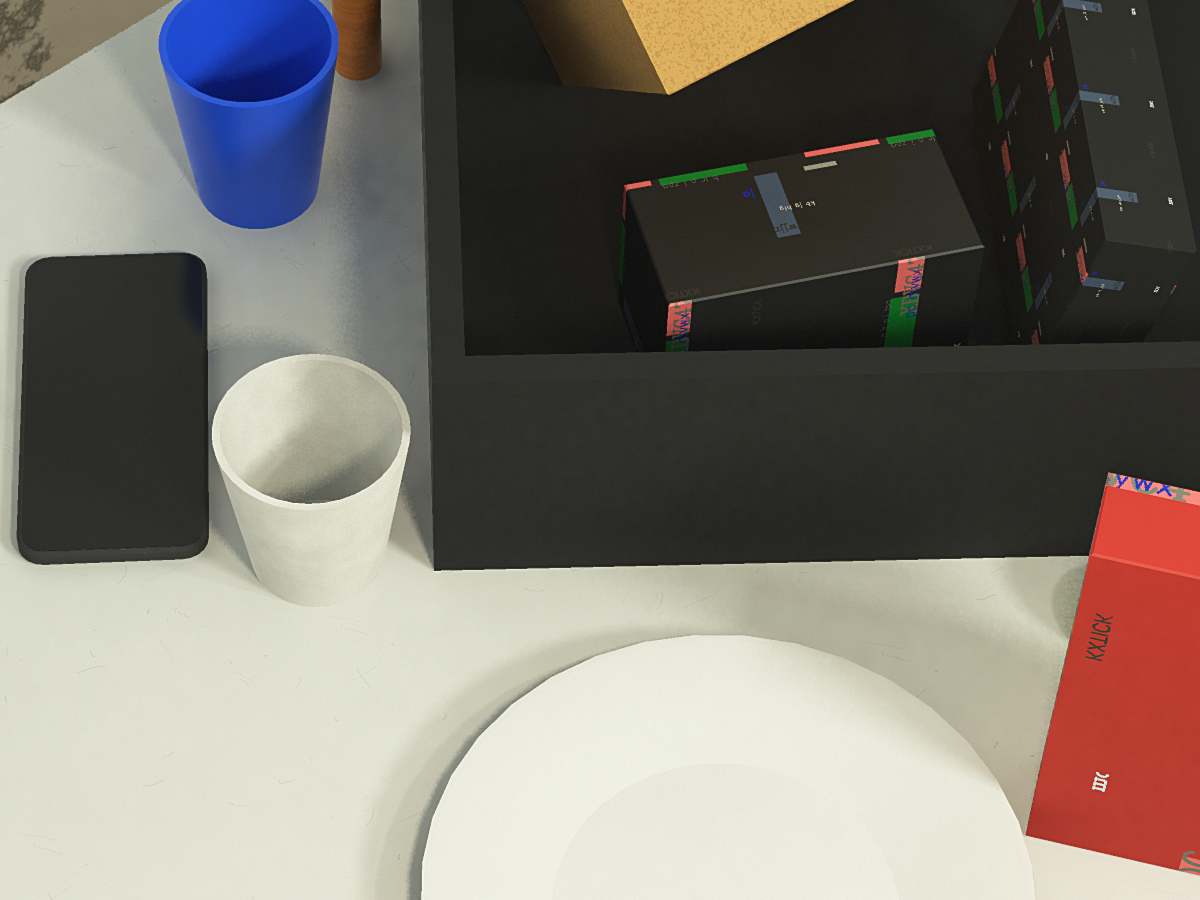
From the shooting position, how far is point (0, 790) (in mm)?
1381

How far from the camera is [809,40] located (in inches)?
64.27

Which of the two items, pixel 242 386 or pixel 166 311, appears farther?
pixel 166 311

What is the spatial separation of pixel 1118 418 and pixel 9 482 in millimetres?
446

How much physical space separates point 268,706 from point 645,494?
168mm

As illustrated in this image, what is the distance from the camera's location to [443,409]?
1.368 metres

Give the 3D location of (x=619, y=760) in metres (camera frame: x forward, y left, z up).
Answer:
(1.389, -0.007, -0.119)

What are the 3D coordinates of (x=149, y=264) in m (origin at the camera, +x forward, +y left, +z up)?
(1.533, 0.190, 0.078)

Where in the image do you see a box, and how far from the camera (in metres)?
(802, 253), 1.456 metres

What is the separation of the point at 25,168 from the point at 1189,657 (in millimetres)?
583

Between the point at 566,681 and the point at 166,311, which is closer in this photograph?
the point at 566,681

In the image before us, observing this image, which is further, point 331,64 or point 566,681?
point 331,64

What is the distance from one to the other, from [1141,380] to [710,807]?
0.756ft

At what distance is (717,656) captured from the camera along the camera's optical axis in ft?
4.613

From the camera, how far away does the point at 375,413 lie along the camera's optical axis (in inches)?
55.85

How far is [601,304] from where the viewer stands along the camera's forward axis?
153.4 cm

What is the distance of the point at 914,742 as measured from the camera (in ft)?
4.550

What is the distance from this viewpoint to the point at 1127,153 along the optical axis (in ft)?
4.777
